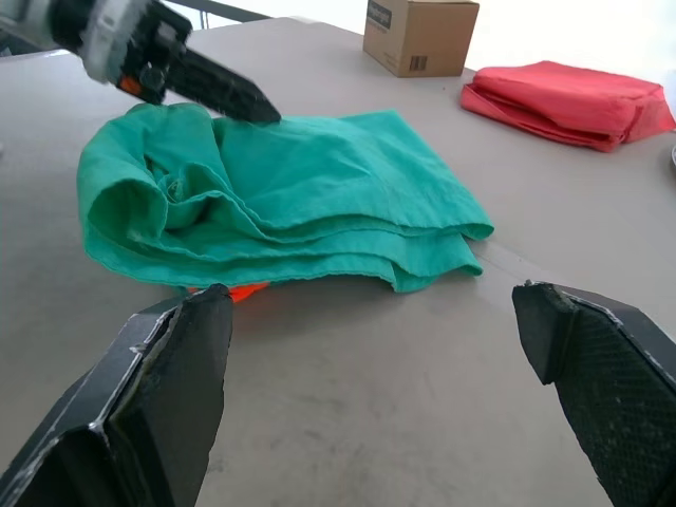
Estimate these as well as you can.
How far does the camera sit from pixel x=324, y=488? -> 16.6 cm
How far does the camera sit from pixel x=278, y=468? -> 17.1 cm
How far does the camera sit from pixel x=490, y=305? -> 25.1 cm
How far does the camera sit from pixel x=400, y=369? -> 21.2 cm
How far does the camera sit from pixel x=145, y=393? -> 6.0 cm
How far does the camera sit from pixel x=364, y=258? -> 23.5 cm
